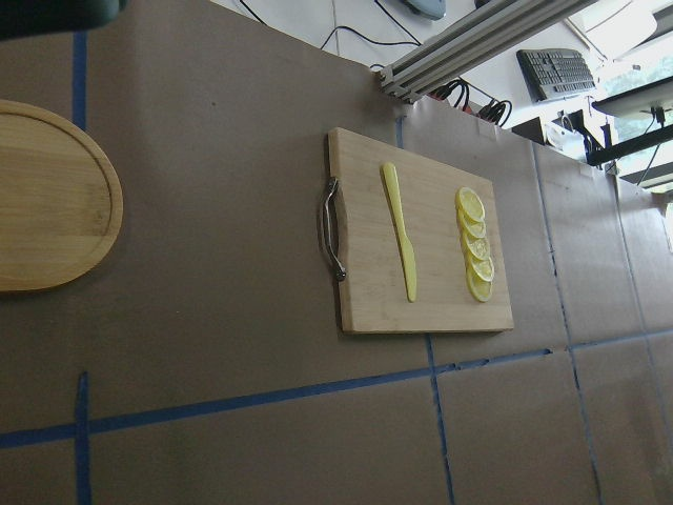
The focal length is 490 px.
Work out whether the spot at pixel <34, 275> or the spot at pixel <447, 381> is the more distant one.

The spot at pixel <447, 381>

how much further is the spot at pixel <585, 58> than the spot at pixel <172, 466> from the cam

1.197 meters

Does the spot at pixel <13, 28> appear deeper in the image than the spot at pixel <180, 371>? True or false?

False

